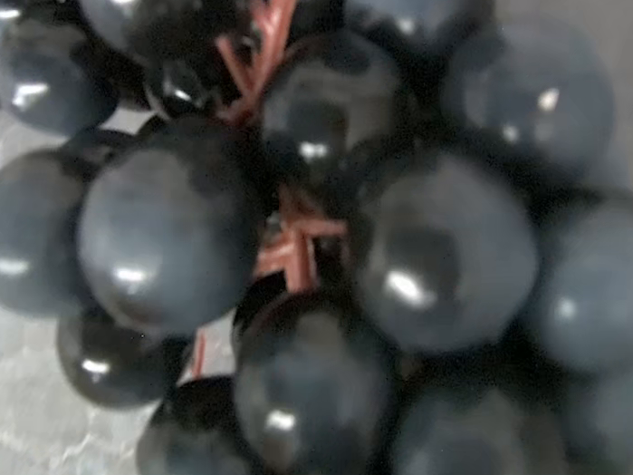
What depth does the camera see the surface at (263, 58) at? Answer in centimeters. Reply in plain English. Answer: Measured from the camera, the surface at (263, 58) is 7.0 cm away.
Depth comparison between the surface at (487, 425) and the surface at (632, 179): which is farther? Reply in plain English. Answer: For the surface at (487, 425) versus the surface at (632, 179), the deeper object is the surface at (632, 179).
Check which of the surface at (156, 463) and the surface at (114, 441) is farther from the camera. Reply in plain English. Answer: Of the surface at (156, 463) and the surface at (114, 441), the one farther from the camera is the surface at (114, 441).
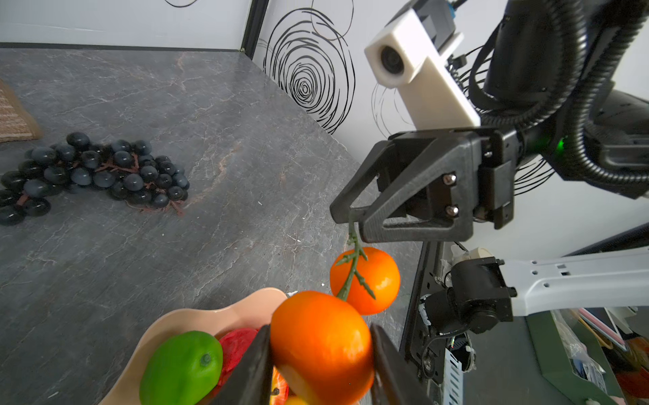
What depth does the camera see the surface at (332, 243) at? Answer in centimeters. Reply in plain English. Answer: Measured from the camera, the surface at (332, 243) is 41.7 cm away.
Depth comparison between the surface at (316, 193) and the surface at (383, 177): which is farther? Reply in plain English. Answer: For the surface at (316, 193) versus the surface at (383, 177), the deeper object is the surface at (316, 193).
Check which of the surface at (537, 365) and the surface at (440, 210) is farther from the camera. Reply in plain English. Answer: Of the surface at (537, 365) and the surface at (440, 210), the one farther from the camera is the surface at (537, 365).
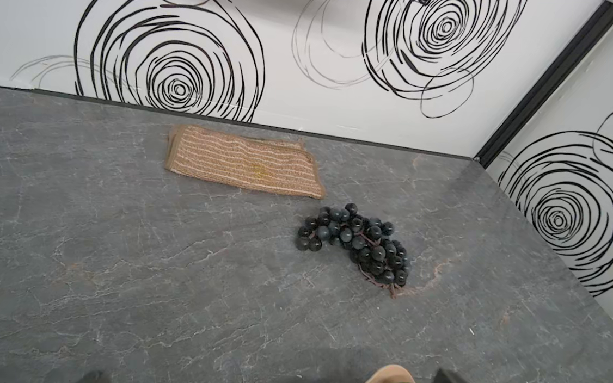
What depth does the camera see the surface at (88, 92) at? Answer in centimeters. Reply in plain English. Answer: Measured from the camera, the surface at (88, 92) is 57.5 cm away.
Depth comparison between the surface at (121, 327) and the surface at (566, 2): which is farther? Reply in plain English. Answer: For the surface at (121, 327) versus the surface at (566, 2), the deeper object is the surface at (566, 2).
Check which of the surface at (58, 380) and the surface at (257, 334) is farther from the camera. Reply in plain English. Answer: Of the surface at (58, 380) and the surface at (257, 334), the one farther from the camera is the surface at (257, 334).
